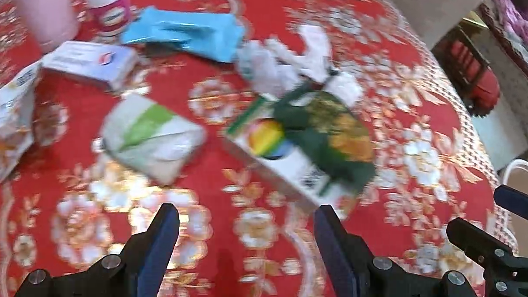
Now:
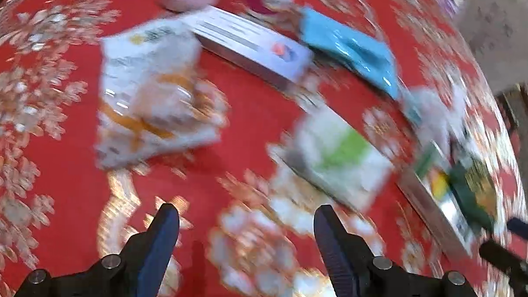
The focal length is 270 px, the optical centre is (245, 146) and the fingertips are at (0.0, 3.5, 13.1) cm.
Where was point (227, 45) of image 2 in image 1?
[64, 69]
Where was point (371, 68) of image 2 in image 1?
[199, 42]
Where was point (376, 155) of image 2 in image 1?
[178, 124]
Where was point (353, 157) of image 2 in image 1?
[150, 132]
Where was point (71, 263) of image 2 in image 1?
out of view
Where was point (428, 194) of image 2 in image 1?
[245, 150]
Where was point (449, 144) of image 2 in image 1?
[301, 90]
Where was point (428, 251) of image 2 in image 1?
[282, 218]
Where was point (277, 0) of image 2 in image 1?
[112, 15]
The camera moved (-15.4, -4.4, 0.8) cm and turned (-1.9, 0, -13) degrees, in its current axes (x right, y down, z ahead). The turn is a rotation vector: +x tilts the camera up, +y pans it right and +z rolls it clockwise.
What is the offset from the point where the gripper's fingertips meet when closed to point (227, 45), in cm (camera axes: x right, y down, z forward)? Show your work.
Match in image 1: (64, 69)
Lens distortion: too large to triangulate
Estimated depth ≈ 22.8 cm
Right of the camera ≈ -1.6 cm
Down from the camera ≈ -8.9 cm
From the fingertips = (right, down, depth) - fingertips = (-1.6, -8.9, 22.8) - (0.0, 3.5, 13.1) = (-1.6, -12.4, 9.7) cm
Between the fingers? no
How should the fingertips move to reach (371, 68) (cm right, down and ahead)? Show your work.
Match in image 1: (199, 42)
Lens distortion: too large to triangulate
Estimated depth ≈ 25.3 cm
Right of the camera ≈ 13.2 cm
Down from the camera ≈ -8.2 cm
From the fingertips = (right, down, depth) - fingertips = (13.2, -8.2, 25.3) - (0.0, 3.5, 13.1) = (13.2, -11.7, 12.2) cm
Between the fingers? no
